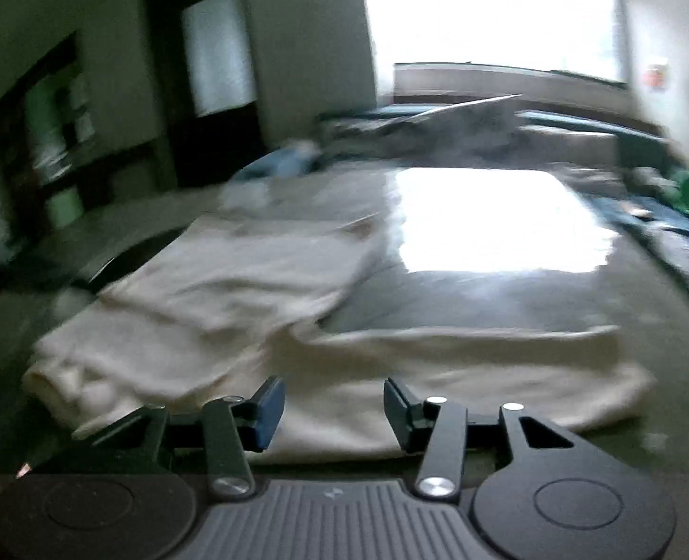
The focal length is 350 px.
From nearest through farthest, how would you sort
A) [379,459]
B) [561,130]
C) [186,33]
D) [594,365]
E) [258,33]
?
[379,459] < [594,365] < [561,130] < [258,33] < [186,33]

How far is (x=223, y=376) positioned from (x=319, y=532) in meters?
0.188

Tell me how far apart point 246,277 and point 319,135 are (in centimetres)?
177.4

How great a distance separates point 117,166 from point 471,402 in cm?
311.7

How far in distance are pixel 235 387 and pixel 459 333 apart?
0.505 ft

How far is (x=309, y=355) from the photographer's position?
224 mm

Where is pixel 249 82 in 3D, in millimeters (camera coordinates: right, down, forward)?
(-610, -1309, 1979)

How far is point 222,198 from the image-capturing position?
0.624m

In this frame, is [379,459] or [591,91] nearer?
[379,459]

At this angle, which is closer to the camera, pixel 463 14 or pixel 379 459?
pixel 379 459

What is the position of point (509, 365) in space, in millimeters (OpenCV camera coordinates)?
(108, 54, 204)

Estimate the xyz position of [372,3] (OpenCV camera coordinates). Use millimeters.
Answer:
(179, -1655, 1596)

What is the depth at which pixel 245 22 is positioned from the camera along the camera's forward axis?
1746 mm

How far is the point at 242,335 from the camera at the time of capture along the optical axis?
255 mm

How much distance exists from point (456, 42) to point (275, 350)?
2807 mm

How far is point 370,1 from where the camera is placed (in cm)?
156.9

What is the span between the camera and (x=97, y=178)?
2.444 meters

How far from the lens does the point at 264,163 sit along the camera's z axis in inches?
60.02

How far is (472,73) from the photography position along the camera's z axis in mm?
2107

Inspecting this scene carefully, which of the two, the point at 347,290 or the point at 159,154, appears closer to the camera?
the point at 347,290

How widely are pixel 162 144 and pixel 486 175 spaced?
2.461 metres

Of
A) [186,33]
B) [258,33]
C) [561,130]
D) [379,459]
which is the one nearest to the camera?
[379,459]

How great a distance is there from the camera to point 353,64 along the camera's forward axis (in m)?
1.801
